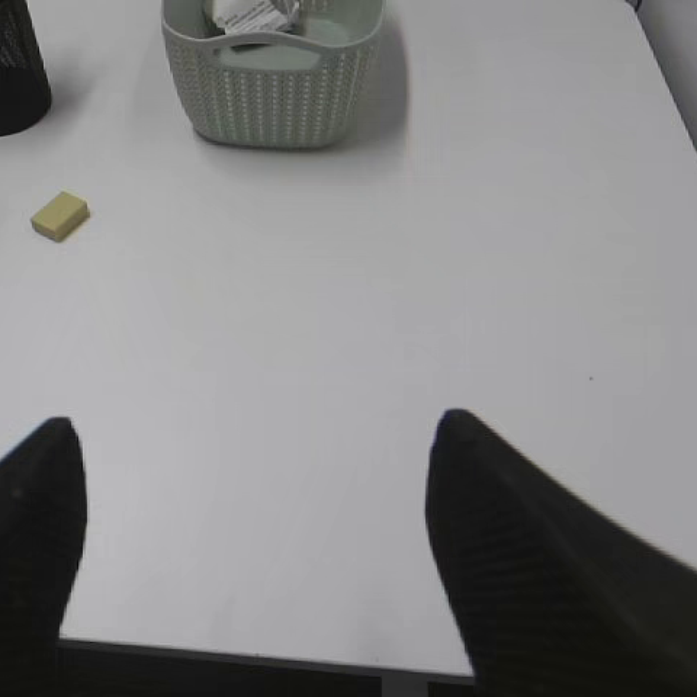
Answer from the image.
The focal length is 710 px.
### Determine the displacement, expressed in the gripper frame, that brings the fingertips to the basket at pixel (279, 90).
20 millimeters to the right, 17 millimeters up, 390 millimeters forward.

